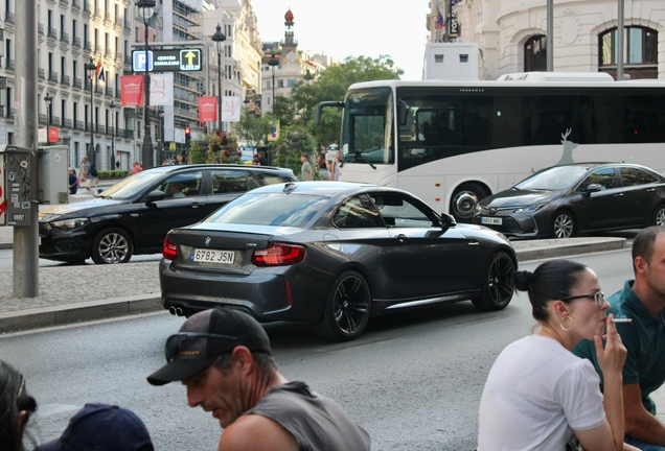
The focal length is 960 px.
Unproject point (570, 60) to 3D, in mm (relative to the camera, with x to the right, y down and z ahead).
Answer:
(10912, -7603, 44250)

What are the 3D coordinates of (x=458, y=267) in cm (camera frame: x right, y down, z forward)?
(135, 45, 1036)

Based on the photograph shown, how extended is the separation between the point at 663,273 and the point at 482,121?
20053 mm

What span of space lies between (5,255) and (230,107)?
102 ft

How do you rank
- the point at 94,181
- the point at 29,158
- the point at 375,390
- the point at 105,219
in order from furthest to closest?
the point at 94,181, the point at 105,219, the point at 29,158, the point at 375,390

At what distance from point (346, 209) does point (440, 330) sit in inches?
63.0

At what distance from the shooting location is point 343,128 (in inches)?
952

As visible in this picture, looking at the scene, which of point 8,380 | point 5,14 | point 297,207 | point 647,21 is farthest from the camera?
point 5,14

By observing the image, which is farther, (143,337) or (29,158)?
(29,158)

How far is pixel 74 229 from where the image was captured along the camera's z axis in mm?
14984

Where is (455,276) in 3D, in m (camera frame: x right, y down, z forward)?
(1.32, 0.54, 10.34)

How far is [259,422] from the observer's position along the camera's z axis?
8.18ft

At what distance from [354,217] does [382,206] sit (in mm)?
487

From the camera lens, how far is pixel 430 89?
23.6m

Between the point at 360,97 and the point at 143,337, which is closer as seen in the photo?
the point at 143,337

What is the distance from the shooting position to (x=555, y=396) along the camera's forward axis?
137 inches

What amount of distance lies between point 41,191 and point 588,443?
29.2 ft

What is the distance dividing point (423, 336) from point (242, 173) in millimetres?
7612

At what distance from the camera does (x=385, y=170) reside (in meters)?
23.2

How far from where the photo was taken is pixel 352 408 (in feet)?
21.6

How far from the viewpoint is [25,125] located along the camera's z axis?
36.3 feet

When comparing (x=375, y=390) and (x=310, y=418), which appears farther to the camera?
(x=375, y=390)

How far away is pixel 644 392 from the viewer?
440 cm
